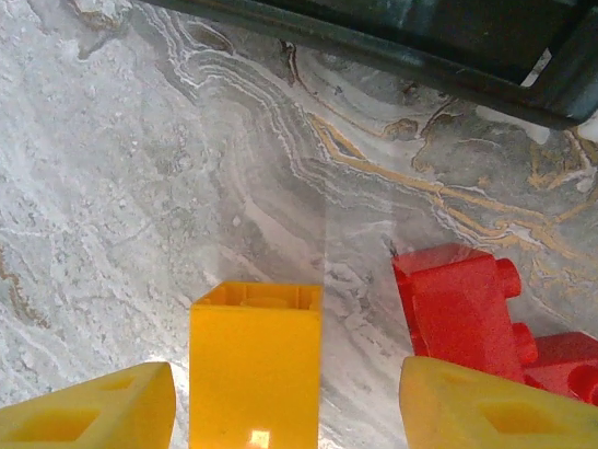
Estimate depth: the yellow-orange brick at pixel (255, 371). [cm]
around 10.2 cm
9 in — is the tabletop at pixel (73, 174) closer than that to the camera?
yes
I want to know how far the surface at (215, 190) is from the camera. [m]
around 0.132 m
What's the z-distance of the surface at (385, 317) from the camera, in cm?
around 13.0 cm
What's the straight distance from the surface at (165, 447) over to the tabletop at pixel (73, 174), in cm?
around 9.1 cm
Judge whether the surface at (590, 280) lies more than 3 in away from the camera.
yes
